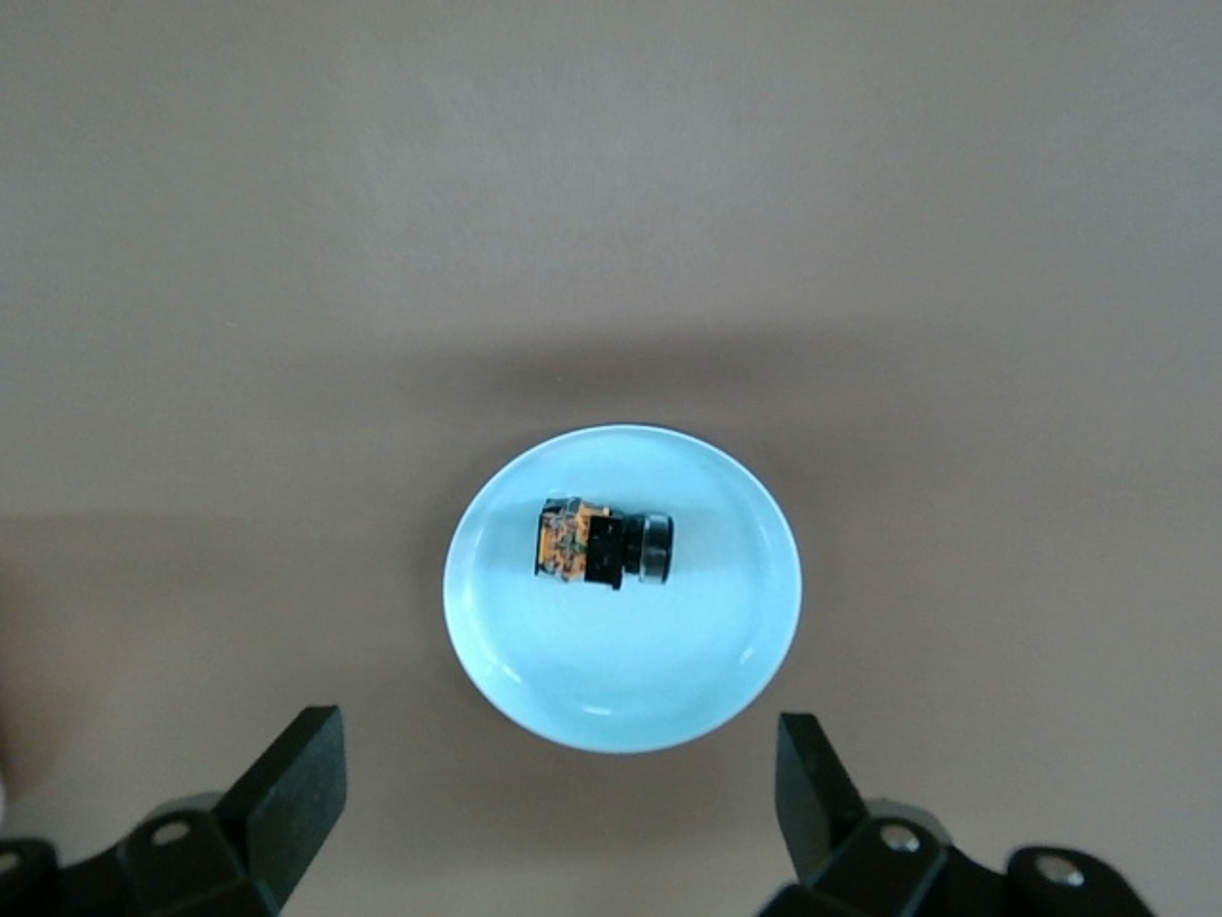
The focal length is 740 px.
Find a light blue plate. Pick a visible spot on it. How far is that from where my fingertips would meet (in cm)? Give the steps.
Where the fingertips would meet: at (567, 730), depth: about 16.4 cm
Light blue plate: at (642, 667), depth: about 41.3 cm
Ahead = object depth - fingertip depth = 41.3 - 16.4 = 24.9 cm
Right of the fingertips: about 2.6 cm
Down from the fingertips: about 5.5 cm
Distance = sqrt(ahead^2 + right^2 + down^2) = sqrt(24.9^2 + 2.6^2 + 5.5^2) = 25.6 cm
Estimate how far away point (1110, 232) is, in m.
0.363
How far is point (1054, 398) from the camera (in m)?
0.384
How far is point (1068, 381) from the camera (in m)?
0.381
